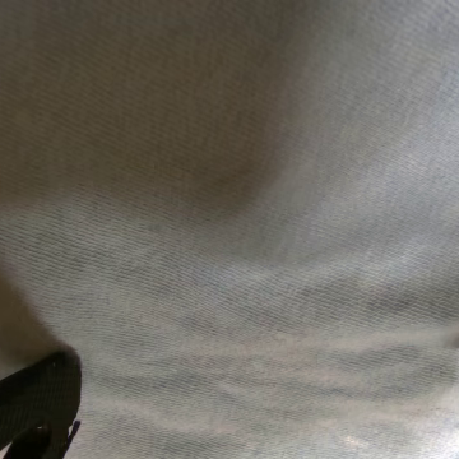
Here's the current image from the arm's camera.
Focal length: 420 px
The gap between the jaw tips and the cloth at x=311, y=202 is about 0.042 m.
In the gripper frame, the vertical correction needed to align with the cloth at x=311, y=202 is 0.041 m up.
